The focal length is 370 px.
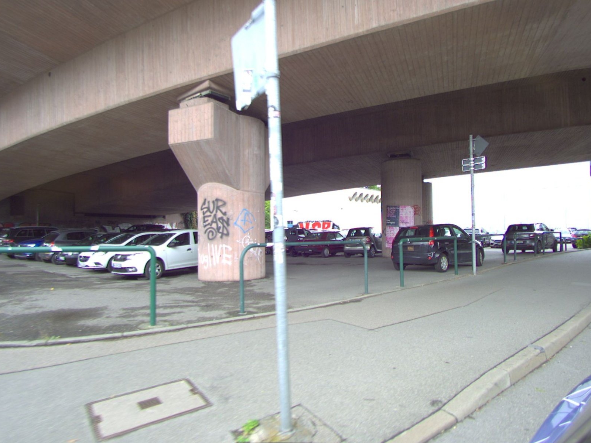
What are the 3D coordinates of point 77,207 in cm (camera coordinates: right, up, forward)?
(-2329, 142, 3817)

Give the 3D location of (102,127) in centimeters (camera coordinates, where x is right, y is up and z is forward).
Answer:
(-658, 308, 1221)

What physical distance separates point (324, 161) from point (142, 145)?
9.56 metres

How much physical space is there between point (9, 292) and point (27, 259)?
12931 mm

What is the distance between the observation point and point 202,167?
982cm

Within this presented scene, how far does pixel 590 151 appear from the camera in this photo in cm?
2086

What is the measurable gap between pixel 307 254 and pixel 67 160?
41.7 ft

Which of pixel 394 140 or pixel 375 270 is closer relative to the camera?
pixel 375 270

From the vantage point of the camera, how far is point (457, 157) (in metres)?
20.5

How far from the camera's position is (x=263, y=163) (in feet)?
35.3

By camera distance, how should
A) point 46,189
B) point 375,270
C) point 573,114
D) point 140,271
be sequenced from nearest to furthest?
point 140,271 < point 375,270 < point 573,114 < point 46,189

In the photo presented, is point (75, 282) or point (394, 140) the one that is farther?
point (394, 140)

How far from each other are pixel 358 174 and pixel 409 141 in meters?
6.29

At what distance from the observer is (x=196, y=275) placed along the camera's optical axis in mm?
11592

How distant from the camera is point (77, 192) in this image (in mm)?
38236

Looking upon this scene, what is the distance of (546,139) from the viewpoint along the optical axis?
1785cm

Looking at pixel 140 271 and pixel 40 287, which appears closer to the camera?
pixel 40 287

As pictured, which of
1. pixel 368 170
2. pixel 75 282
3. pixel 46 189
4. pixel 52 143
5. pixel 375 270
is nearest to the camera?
pixel 75 282

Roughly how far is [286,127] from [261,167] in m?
8.15

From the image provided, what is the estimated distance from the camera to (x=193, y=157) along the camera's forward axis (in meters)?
9.67

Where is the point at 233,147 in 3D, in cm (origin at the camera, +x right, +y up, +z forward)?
(-167, 192, 974)

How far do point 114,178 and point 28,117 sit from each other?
1874cm

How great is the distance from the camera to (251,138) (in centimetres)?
1029
